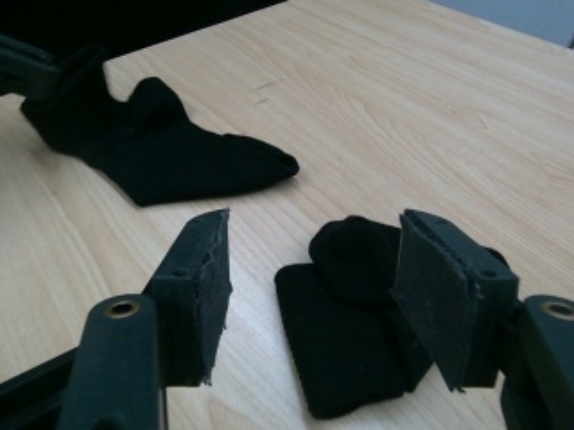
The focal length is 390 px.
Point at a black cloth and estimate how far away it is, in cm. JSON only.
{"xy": [359, 353], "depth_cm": 17.5}
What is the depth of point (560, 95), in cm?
34.0
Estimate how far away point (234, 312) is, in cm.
21.0
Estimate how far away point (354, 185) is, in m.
0.27
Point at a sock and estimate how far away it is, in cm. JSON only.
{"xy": [169, 162], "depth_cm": 28.9}
